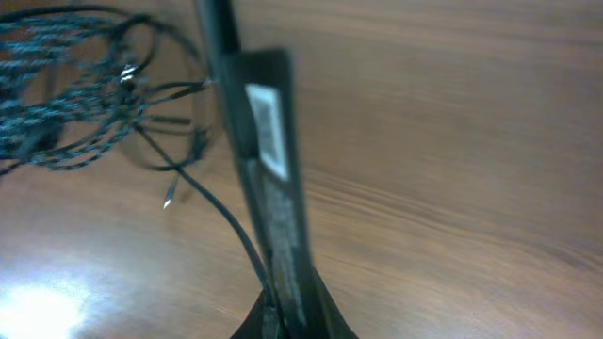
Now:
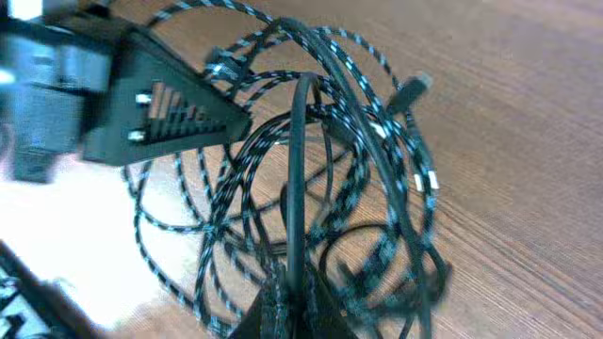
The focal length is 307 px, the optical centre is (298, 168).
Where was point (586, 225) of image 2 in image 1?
[368, 151]
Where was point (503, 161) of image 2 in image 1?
[312, 126]
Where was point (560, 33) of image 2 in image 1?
[327, 37]
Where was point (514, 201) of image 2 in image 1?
[324, 149]
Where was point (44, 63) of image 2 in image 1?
out of view
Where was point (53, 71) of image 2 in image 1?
out of view
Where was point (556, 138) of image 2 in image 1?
[340, 103]
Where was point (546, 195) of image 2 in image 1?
[342, 139]
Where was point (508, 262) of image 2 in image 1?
[328, 190]
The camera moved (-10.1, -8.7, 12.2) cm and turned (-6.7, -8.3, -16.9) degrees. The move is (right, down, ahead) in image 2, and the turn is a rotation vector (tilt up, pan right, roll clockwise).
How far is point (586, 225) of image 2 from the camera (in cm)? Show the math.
In image 1: (368, 151)
Lens distortion: small
With the camera's turn undone = (368, 151) rotated by (6.7, 8.3, 16.9) degrees = (425, 143)
Parallax in x = 425 - 586 = -161 px
Pixels from centre = 425 - 298 = 127 px
Depth = (focal length * move right - pixels from centre * move ahead) / parallax = (307 * (-10.1) - 127 * 12.2) / (-161) = (-3100.7 - 1549.4) / (-161) = -4650.1 / (-161) = 28.9 cm
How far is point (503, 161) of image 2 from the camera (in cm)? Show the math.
In image 1: (312, 126)
Lens distortion: small
With the camera's turn undone = (312, 126) rotated by (6.7, 8.3, 16.9) degrees = (375, 101)
Parallax in x = 375 - 503 = -128 px
Pixels from centre = 375 - 298 = 77 px
Depth = (focal length * move right - pixels from centre * move ahead) / parallax = (307 * (-10.1) - 77 * 12.2) / (-128) = (-3100.7 - 939.4) / (-128) = -4040.1 / (-128) = 31.6 cm
